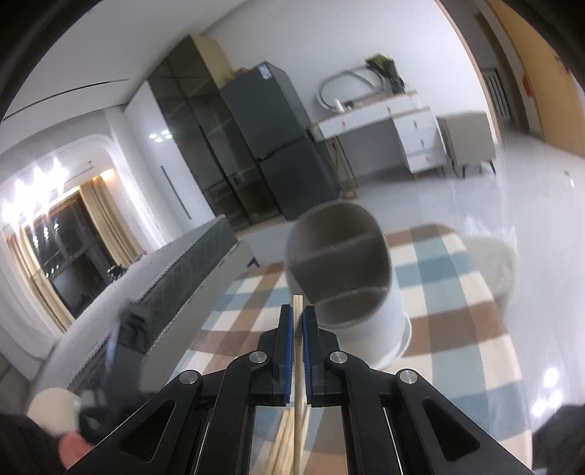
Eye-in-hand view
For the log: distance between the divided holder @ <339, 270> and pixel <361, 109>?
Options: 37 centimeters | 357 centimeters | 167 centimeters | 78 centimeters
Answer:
167 centimeters
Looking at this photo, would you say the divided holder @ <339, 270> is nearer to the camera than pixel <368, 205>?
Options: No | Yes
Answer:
Yes
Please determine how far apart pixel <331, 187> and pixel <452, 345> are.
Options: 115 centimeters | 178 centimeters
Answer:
178 centimeters
